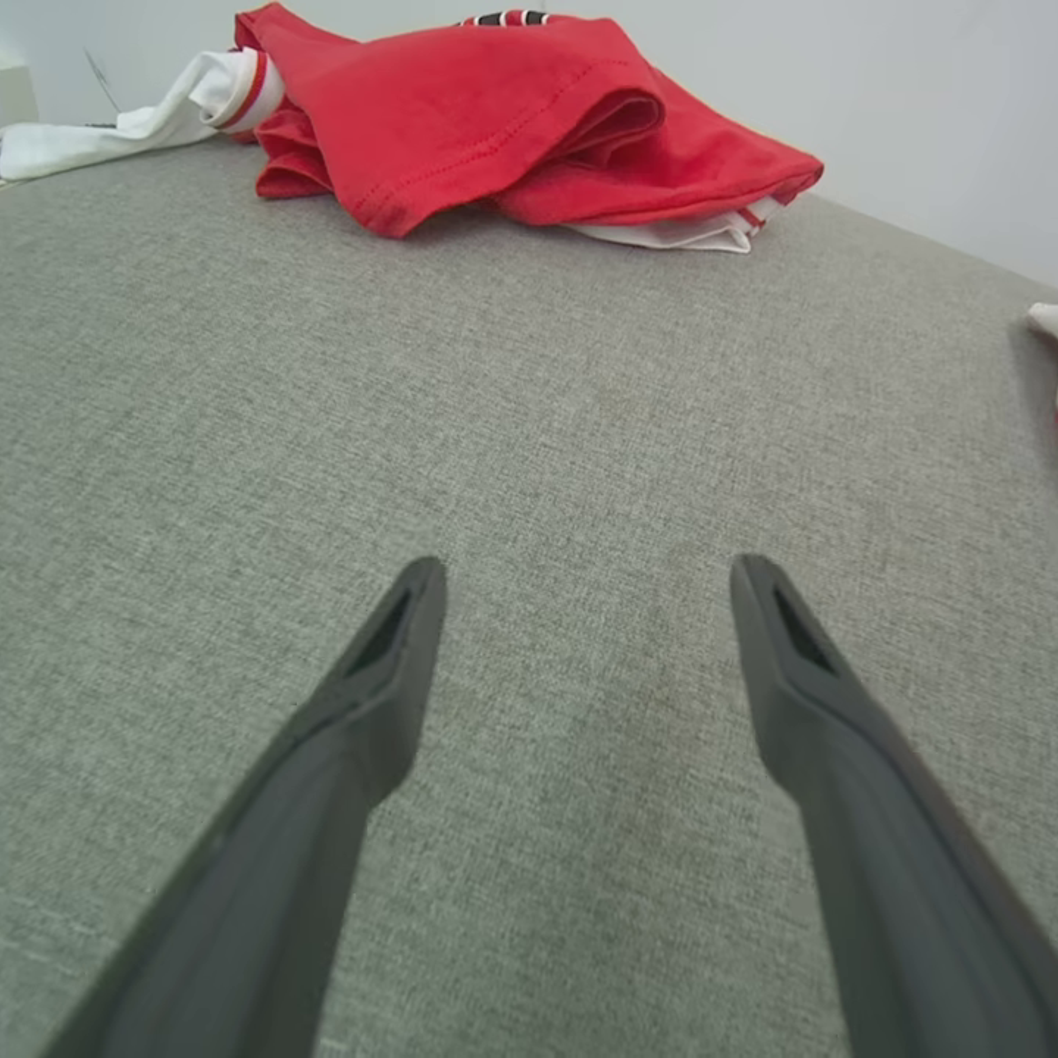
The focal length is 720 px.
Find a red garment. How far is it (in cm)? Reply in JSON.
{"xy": [523, 115], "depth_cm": 23.2}
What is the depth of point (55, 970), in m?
0.113
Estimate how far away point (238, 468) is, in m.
0.170
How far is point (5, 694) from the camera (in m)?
0.135
